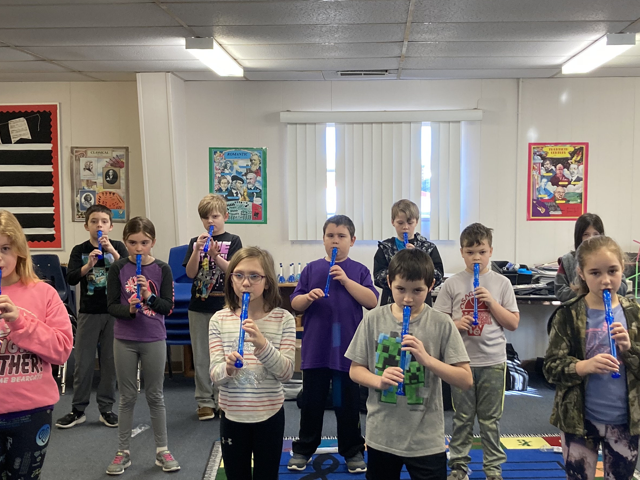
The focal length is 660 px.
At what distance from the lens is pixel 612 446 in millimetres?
2195

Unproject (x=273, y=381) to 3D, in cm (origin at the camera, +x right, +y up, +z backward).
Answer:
(-17, -52, -237)

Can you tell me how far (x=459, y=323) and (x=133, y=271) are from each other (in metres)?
1.78

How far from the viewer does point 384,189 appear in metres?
5.85

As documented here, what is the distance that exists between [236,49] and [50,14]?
4.25ft

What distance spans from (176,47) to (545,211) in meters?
3.38

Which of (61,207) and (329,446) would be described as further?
(61,207)

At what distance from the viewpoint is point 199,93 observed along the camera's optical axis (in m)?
5.96

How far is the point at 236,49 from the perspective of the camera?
4.68 metres

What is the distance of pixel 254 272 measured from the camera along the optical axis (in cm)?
237

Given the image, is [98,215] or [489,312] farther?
[98,215]

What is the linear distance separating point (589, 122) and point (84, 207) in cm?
458

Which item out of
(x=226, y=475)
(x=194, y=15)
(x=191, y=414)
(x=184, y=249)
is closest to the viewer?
(x=226, y=475)

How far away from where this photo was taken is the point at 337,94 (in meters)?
5.90

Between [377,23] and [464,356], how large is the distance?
8.12ft

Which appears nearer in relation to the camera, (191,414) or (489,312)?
(489,312)

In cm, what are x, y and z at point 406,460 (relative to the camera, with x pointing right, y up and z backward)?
(29, -74, -216)

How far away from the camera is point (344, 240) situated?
3211 millimetres

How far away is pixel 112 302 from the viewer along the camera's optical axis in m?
3.58

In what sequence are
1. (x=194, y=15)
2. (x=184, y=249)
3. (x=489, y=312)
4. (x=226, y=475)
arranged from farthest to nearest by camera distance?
(x=184, y=249) > (x=194, y=15) > (x=489, y=312) > (x=226, y=475)

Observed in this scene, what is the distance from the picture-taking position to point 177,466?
3.52 meters

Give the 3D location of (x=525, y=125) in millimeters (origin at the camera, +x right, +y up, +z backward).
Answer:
(1811, 1001, -5766)

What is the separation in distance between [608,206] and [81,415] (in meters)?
4.59
